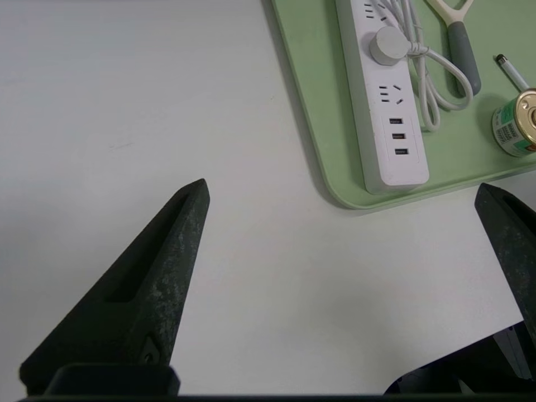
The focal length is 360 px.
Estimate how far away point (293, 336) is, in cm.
27.9
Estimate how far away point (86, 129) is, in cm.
26.6
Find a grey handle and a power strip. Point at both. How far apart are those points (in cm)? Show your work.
Grey handle: at (461, 51), depth ≈ 37.3 cm
Power strip: at (394, 161), depth ≈ 30.2 cm
Offset in the image plane ≈ 15.1 cm
Depth offset = 37.3 - 30.2 = 7.1 cm
Straight-line distance = √(offset in the image plane² + depth offset²) = √(15.1² + 7.1²) = 16.7 cm
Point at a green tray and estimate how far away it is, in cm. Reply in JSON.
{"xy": [518, 28], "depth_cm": 43.4}
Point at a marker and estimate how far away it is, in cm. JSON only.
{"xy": [513, 74], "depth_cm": 40.6}
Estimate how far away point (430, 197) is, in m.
0.346
